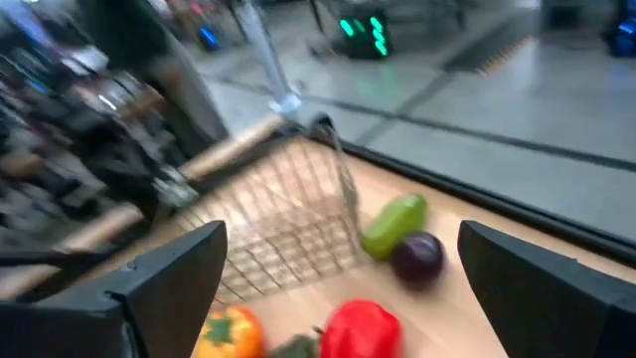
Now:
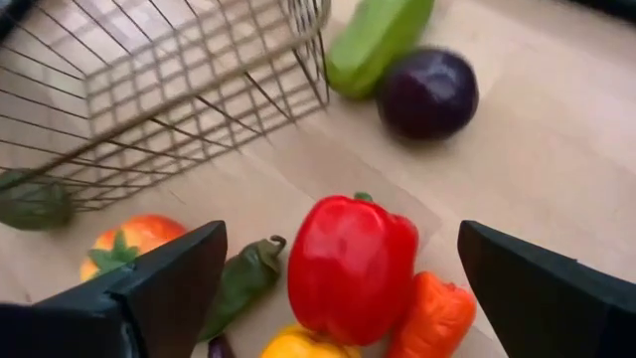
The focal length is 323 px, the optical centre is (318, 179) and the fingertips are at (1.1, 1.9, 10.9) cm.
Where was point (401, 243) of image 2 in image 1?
[390, 331]
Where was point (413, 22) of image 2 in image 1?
[413, 219]
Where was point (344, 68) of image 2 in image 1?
[370, 238]
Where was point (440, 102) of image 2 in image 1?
[421, 258]
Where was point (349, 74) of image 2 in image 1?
[373, 241]
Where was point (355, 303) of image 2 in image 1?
out of view
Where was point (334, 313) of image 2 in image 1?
out of view
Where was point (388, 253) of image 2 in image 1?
[381, 333]
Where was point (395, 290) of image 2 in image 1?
out of view
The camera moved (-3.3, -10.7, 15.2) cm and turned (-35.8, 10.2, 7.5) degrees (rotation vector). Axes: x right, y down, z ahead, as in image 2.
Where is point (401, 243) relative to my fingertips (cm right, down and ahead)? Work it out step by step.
Match in image 1: (390, 331)
Lens distortion: small
With the camera's turn undone = (390, 331) rotated by (35.8, -10.2, -7.5) degrees = (331, 112)
Shift in y = 112 - 243 = -131 px
Pixels from centre = 112 - 179 = -67 px
Depth = (focal length × move down - pixels from centre × move ahead) / shift = (323 × (-10.7) - (-67) × 15.2) / (-131) = (-3456.1 - (-1018.4)) / (-131) = -2437.7 / (-131) = 18.6 cm
Right of the camera = (x - centre x) × depth / focal length = (401 - 318) × 18.6 / 323 = 4.8 cm
Down from the camera = (y - centre y) × depth / focal length = (243 - 179) × 18.6 / 323 = 3.7 cm
Offset = (right, down, depth) - fingertips = (4.8, 3.7, 18.6) - (1.1, 1.9, 10.9) = (3.7, 1.8, 7.7) cm
Between the fingers? no
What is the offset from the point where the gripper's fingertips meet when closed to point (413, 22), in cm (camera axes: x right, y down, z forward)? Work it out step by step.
Match in image 1: (413, 219)
Lens distortion: small
With the camera's turn undone = (413, 219) rotated by (35.8, -10.2, -7.5) degrees = (350, -7)
Shift in x = 350 - 413 = -63 px
Pixels from centre = 350 - 318 = 32 px
Depth = (focal length × move right - pixels from centre × move ahead) / shift = (323 × (-3.3) - 32 × 15.2) / (-63) = (-1065.9 - 486.4) / (-63) = -1552.3 / (-63) = 24.6 cm
Right of the camera ≈ 7.3 cm
Down from the camera ≈ -12.1 cm
Offset = (right, down, depth) - fingertips = (7.3, -12.1, 24.6) - (1.1, 1.9, 10.9) = (6.2, -14.0, 13.7) cm
Between the fingers? no
